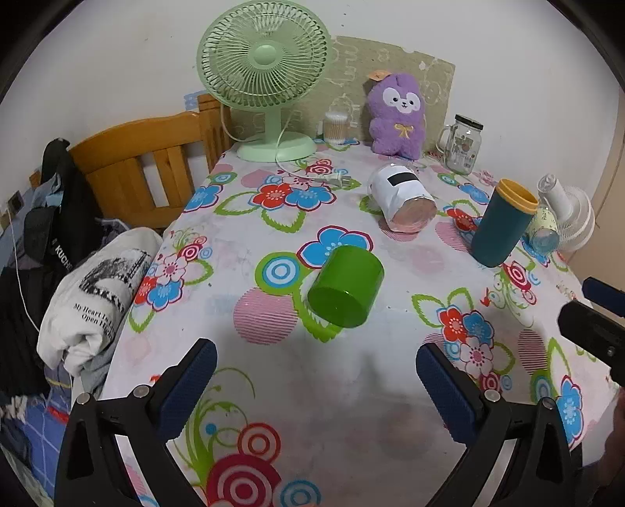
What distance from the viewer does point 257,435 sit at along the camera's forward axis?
0.444 ft

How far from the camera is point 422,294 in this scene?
225 mm

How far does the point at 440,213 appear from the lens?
329 mm

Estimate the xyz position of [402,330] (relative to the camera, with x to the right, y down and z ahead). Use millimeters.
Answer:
(78, 52, 197)

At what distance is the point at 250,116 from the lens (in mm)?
498

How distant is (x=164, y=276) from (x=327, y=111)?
0.52 metres

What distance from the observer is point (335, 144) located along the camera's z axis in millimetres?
515

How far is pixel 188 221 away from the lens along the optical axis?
294 mm

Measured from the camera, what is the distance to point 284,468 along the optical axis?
12.0cm

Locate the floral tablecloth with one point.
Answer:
(351, 410)

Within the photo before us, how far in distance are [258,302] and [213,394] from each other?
0.302 feet

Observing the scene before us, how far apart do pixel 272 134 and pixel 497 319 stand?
1.648 feet

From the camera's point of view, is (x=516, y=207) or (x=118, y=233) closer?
(x=516, y=207)

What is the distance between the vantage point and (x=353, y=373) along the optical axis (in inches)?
6.75

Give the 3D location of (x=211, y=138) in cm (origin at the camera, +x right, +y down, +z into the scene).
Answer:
(-25.5, -32.9, 48.7)

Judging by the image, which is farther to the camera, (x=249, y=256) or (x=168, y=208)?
(x=168, y=208)

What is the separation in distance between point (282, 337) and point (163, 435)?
5.49 inches

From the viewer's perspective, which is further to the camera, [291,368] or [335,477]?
[291,368]

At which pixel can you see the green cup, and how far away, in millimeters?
(345, 290), 166 millimeters
